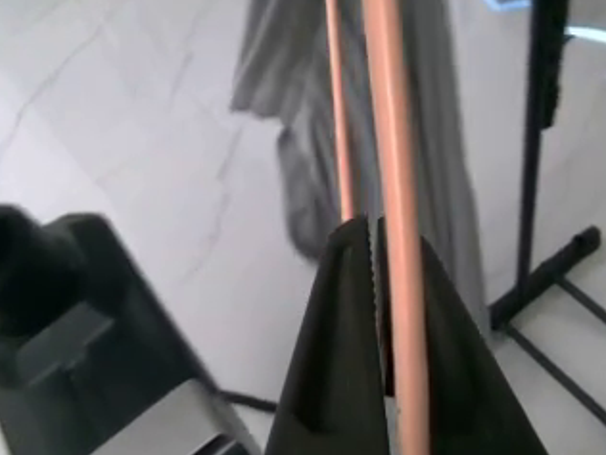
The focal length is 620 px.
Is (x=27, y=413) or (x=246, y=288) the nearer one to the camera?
(x=27, y=413)

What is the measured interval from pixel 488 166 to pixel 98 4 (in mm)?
1459

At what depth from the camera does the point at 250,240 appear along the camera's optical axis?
140.4cm

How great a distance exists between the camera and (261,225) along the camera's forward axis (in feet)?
4.67

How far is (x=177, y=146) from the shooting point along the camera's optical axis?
163.5cm

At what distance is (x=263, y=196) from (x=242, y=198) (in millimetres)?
52

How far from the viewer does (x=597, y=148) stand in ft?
4.40

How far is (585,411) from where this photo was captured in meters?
1.02

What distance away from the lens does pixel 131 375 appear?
45.6 cm

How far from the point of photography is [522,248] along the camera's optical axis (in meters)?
1.03

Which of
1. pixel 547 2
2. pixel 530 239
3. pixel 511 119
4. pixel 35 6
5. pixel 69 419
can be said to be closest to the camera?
pixel 69 419

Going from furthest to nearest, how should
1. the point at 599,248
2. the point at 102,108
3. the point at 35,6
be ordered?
the point at 35,6 → the point at 102,108 → the point at 599,248

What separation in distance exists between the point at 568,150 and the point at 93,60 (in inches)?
55.32

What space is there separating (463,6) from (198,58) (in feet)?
2.50

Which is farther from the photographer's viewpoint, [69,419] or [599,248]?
[599,248]

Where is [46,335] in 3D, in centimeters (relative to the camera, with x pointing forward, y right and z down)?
(48.6, -20.0, 8.5)

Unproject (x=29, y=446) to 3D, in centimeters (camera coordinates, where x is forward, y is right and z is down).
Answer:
(45.0, -20.0, 16.1)

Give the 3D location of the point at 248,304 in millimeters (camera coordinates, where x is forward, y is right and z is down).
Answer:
(1308, -113, 163)

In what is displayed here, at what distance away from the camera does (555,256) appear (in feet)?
3.90

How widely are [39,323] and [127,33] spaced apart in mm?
1678

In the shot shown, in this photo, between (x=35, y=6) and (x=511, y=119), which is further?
(x=35, y=6)

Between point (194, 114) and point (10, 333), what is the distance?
4.163 feet

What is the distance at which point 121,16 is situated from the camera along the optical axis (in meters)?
2.05
